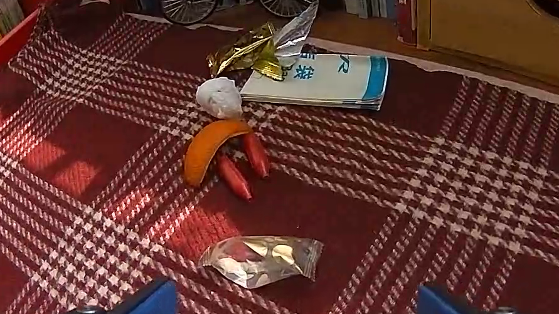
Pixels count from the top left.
The 3D distance between the booklet near (325,81) and the crumpled wrapper near (261,260) comes to 18.0 cm.
The 3D distance between the orange peel near (211,148) and the plaid blanket near (526,212) comes to 22.2 cm.
The 3D distance between the gold wrapper near (248,52) and the white paper ball near (219,98) comes to 8.1 cm.
Along its longest axis, the crumpled wrapper near (261,260) measures 7.4 cm.
The physical width of the crumpled wrapper near (261,260) comes out to 3.1 cm.
